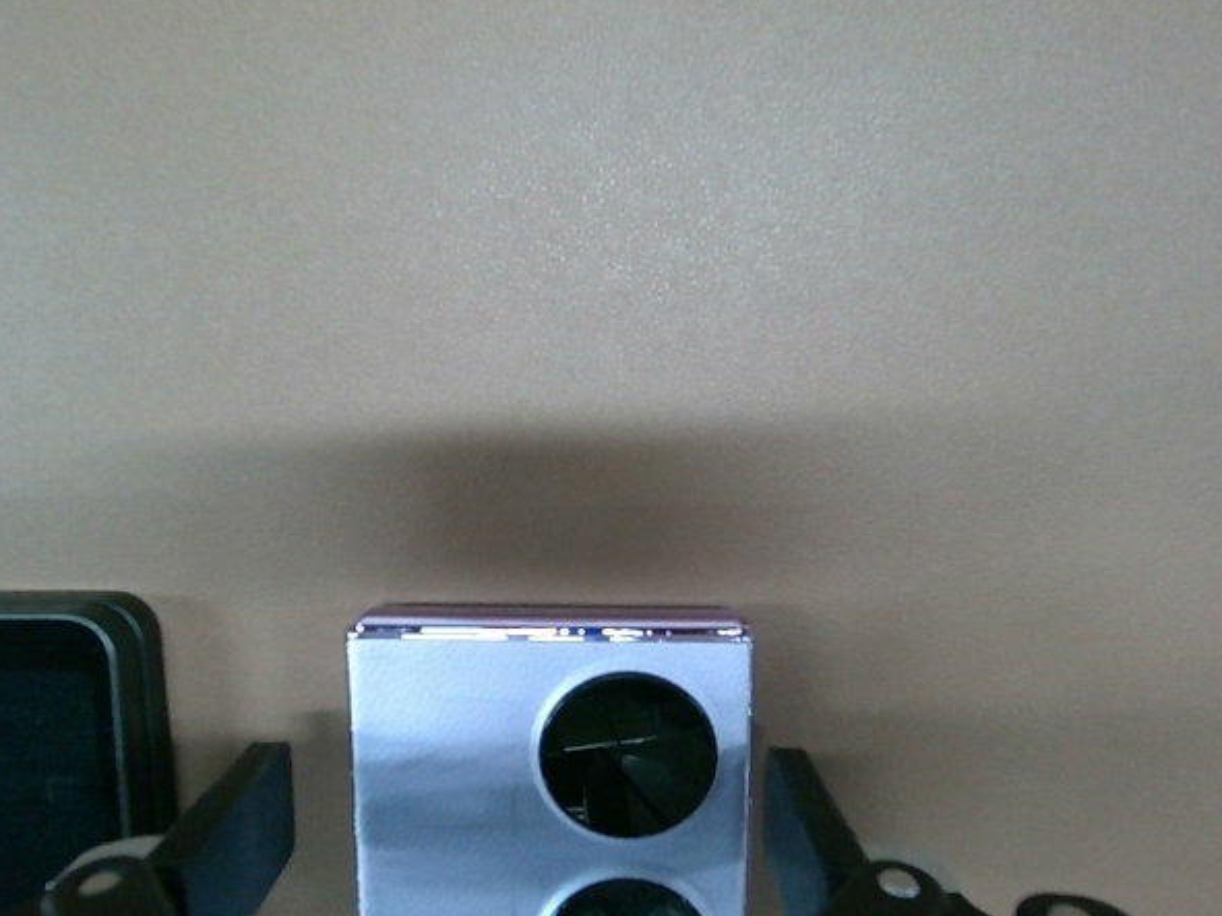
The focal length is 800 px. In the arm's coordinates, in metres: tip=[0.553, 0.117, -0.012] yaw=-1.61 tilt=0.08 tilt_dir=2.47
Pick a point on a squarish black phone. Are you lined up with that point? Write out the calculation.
Squarish black phone: pixel (25, 755)
Where the gripper would land: (531, 764)
Gap right in the image ≈ -0.094 m
Gap up in the image ≈ 0.010 m
Image right, in the arm's axes = (cos(yaw), sin(yaw)) = (cos(-1.61), sin(-1.61)) = (-0.039, -0.999)
Image up, in the arm's axes = (-sin(yaw), cos(yaw)) = (0.999, -0.039)
Move = gap right · image right + gap up · image up = -0.094 · (-0.039, -0.999) + 0.010 · (0.999, -0.039) = (0.014, 0.094) m
New position = tip + move = (0.553, 0.117) + (0.014, 0.094) = (0.567, 0.211) m
Distance to move = √(0.014² + 0.094²) = 0.095 m
Lined up (within 0.02 m)? 0.095 ≥ 0.02, so no
